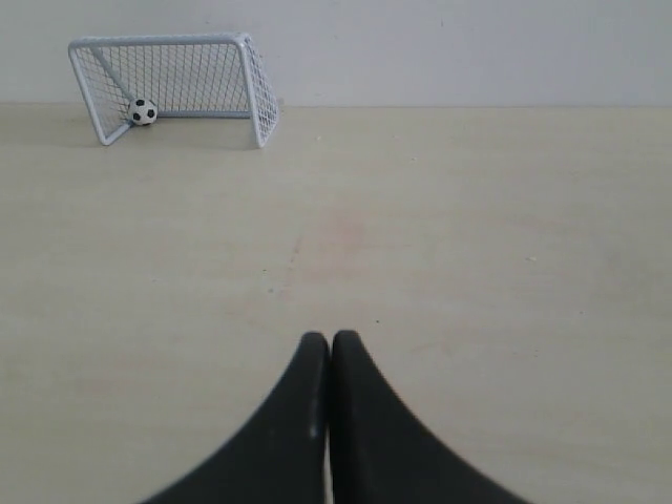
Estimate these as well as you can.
Let me check the distance from the soccer ball near (143, 110) to point (316, 362). -> Approx. 644 millimeters
how far away is the soccer ball near (143, 110) from the camera in this shot -> Approx. 668 millimeters
how far away is the goal near (169, 44) from the camera in this shot -> Approx. 546 millimeters
Tell me how far it is between the goal near (169, 44) and point (599, 182). -> Approx. 450 millimeters
Please report the distance between the lens and point (389, 410). -> Approx. 83 millimeters
Tell me the distance from the viewpoint to point (599, 182). -> Approx. 491 millimeters
I'd like to know how much farther point (623, 49) is than point (316, 362) from where the camera is. -> Approx. 483 millimeters
How far does the camera sit from point (78, 406)? -> Approx. 326 millimeters
